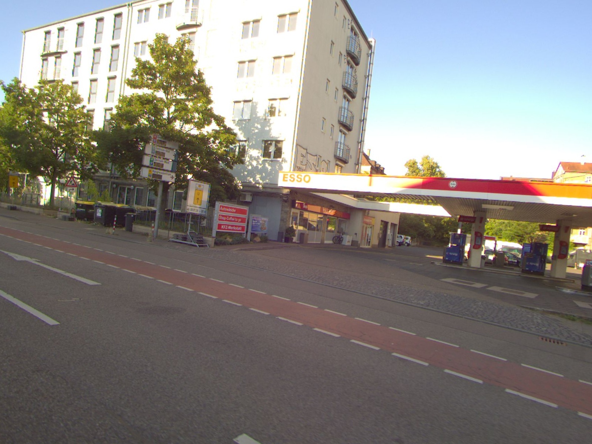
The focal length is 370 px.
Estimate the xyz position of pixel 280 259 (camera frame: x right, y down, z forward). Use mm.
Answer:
(-719, 1674, 17085)

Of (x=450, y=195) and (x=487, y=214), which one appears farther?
(x=487, y=214)

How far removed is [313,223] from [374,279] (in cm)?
1597

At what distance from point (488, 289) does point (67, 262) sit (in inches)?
565

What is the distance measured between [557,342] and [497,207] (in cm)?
1440

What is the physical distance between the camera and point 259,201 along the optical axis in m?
25.2

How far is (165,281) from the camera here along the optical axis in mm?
8478

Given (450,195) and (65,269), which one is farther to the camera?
(450,195)

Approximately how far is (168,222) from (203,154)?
552cm

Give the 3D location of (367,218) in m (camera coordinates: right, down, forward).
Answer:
(6.90, -0.27, 35.54)

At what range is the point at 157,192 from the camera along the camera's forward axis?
81.2 feet

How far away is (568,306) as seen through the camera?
479 inches

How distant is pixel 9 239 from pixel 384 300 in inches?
486

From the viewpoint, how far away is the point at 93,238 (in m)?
16.9

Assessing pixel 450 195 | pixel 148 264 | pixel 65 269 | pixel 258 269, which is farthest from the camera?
pixel 450 195

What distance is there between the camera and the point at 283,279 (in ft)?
38.2

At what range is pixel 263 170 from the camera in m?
25.2

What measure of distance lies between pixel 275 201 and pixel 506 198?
44.1 ft

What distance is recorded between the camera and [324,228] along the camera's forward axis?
29.6 m

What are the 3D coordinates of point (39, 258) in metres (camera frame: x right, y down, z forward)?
(-6.60, 0.89, 9.29)

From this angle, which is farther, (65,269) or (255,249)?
(255,249)

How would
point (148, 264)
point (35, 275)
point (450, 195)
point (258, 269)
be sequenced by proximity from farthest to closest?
point (450, 195) → point (258, 269) → point (148, 264) → point (35, 275)

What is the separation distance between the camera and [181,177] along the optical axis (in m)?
21.5
